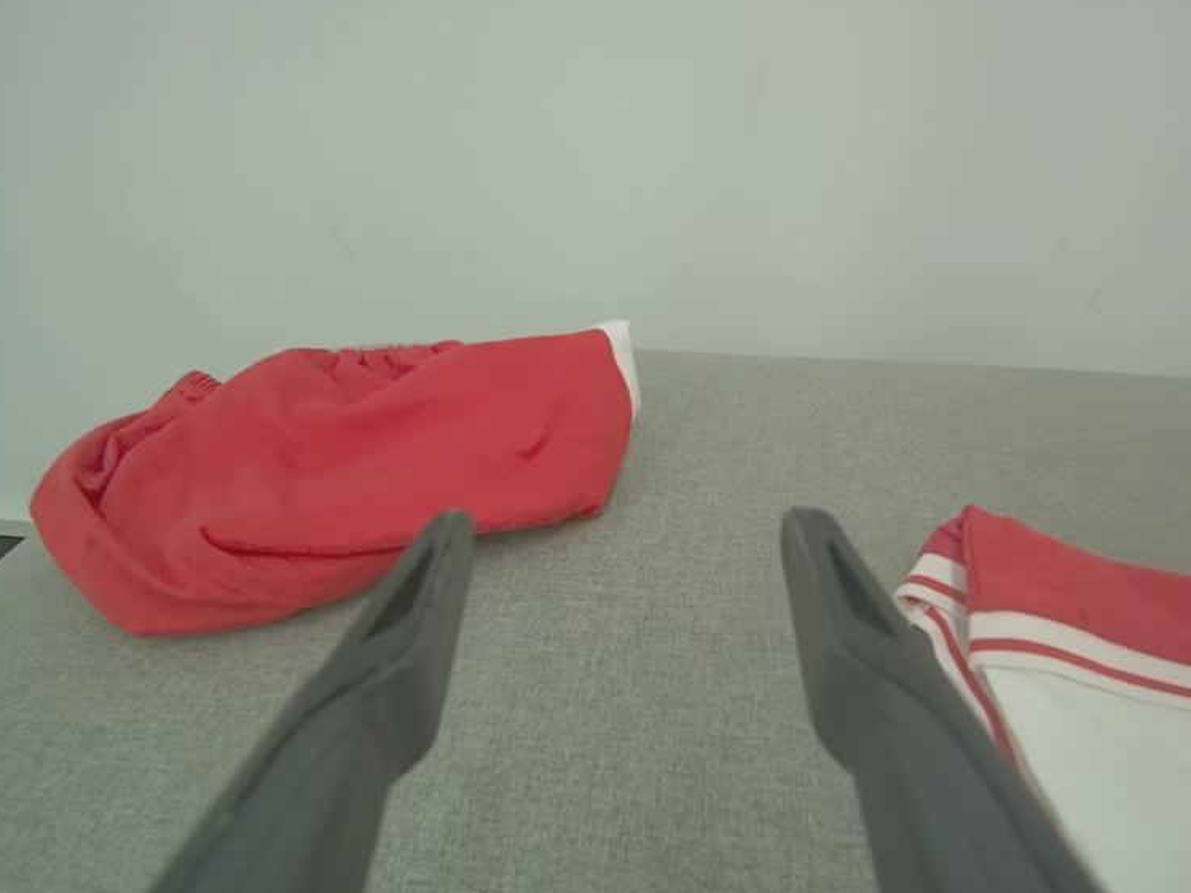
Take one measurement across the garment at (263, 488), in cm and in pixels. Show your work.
Real span ≈ 22.3 cm
Edges: (43, 540), (636, 402)
Apparent span = √((636 - 43)² + (540 - 402)²) = 609 px
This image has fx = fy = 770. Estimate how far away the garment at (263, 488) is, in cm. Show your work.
Depth = focal length × real span / apparent span = 770 × 22.3 / 609 = 28.2 cm
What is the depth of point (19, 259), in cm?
65.2
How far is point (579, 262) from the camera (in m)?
0.60
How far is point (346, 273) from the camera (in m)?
0.62
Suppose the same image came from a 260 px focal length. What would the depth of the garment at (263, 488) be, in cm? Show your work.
Depth = focal length × real span / apparent span = 260 × 22.3 / 609 = 9.5 cm
